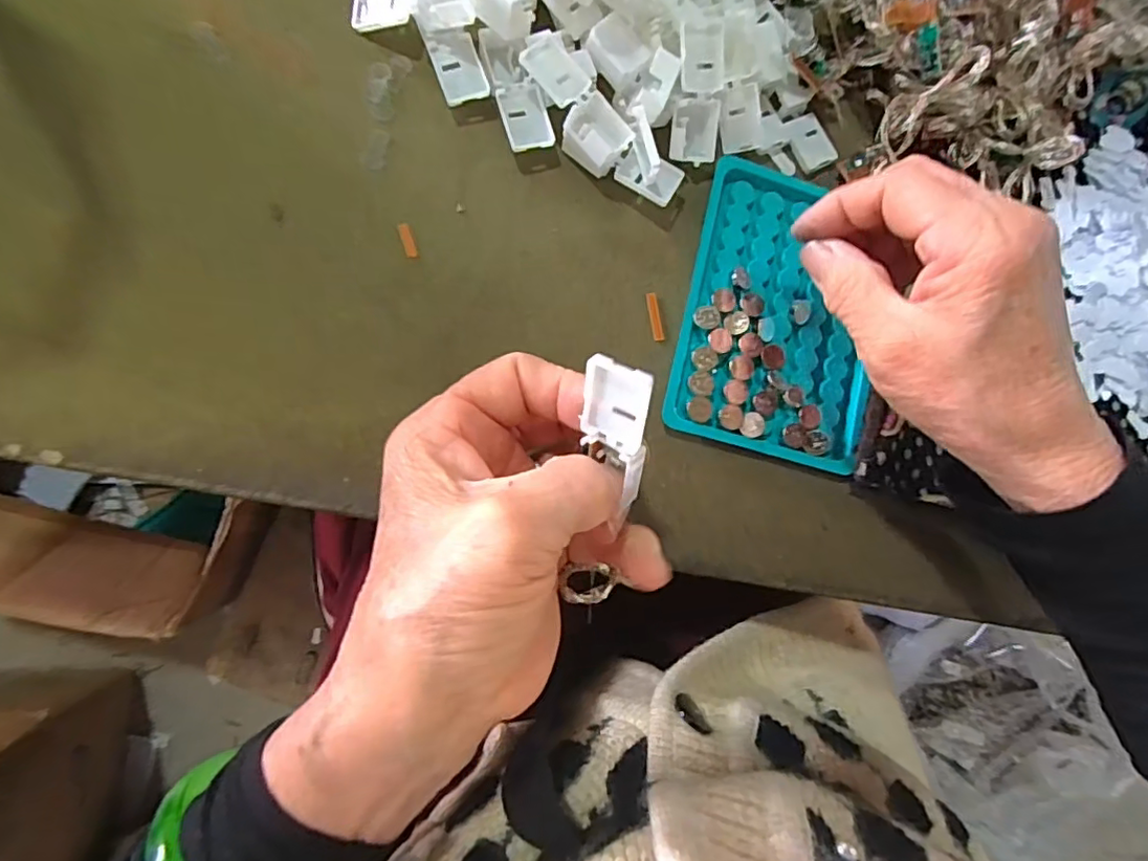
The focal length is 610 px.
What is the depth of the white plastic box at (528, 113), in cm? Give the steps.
Edges: (514, 84), (535, 149)
Real span ≈ 3.0 cm
Apparent span = √((535 - 514)² + (149 - 84)²) = 68 px
Depth = focal length × real span / apparent span = 610 × 3.0 / 68 = 26.9 cm
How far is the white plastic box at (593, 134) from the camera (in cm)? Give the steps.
Edges: (569, 110), (620, 160)
Real span ≈ 3.1 cm
Apparent span = √((620 - 569)² + (160 - 110)²) = 71 px
Depth = focal length × real span / apparent span = 610 × 3.1 / 71 = 26.6 cm
